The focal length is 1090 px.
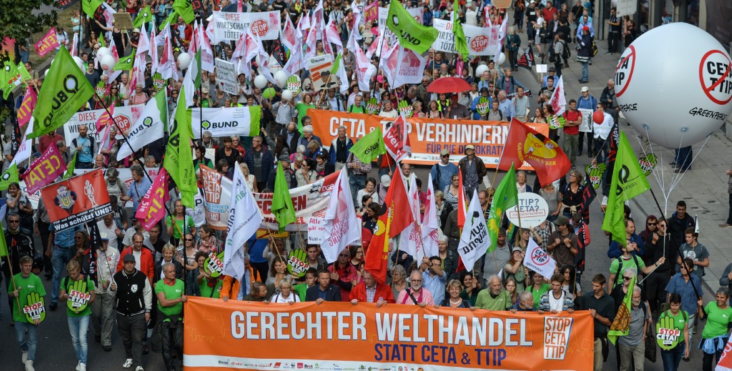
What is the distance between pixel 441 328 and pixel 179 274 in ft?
12.5

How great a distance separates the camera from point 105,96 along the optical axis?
2389 cm

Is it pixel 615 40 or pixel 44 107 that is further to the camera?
pixel 615 40

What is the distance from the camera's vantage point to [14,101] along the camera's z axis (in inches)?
1057

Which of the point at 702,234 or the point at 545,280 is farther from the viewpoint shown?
the point at 702,234

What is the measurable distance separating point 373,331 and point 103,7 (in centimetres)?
1953

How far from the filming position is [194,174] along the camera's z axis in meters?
15.7

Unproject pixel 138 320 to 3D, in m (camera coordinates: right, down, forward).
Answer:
(-2.97, 1.77, 14.21)

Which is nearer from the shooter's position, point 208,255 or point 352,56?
point 208,255

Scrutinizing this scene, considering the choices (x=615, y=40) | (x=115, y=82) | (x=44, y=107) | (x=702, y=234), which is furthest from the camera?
(x=615, y=40)

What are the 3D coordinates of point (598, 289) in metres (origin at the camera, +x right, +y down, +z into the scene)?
(2.92, 1.31, 13.65)

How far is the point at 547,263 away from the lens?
14438 millimetres

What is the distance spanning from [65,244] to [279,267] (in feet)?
11.9

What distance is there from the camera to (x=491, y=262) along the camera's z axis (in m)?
15.5

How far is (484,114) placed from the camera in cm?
2325

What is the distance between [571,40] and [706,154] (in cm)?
1152

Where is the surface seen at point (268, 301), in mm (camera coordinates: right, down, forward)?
(-1231, 1466, 13703)

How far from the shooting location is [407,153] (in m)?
22.8

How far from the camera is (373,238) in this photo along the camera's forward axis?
1456 cm

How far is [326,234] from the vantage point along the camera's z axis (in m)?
14.9

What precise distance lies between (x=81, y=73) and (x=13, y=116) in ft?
27.5

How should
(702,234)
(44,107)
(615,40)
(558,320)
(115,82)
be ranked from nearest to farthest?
(558,320), (44,107), (702,234), (115,82), (615,40)

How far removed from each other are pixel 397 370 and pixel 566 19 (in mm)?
20458
